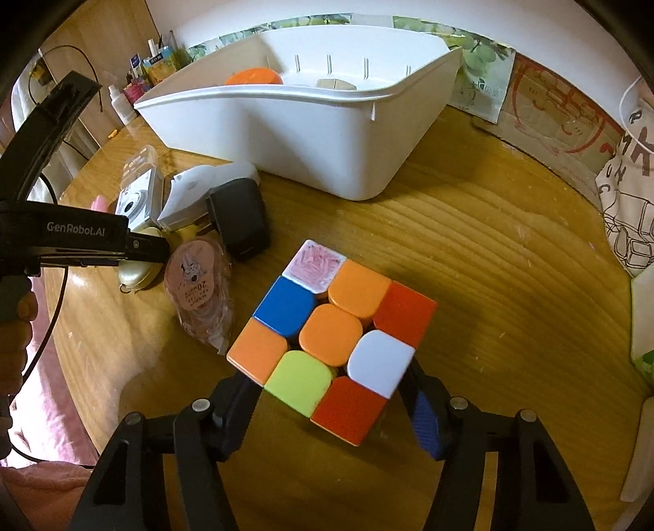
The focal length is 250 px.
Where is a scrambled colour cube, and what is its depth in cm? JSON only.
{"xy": [331, 330], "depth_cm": 8.0}
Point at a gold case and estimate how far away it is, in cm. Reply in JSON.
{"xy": [137, 273], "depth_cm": 14.6}
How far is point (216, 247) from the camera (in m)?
0.15
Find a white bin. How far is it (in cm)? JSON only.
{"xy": [286, 134], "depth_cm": 12.9}
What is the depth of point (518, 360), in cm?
11.6
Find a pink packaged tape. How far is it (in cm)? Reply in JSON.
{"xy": [200, 285], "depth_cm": 13.5}
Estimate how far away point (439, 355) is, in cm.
12.5
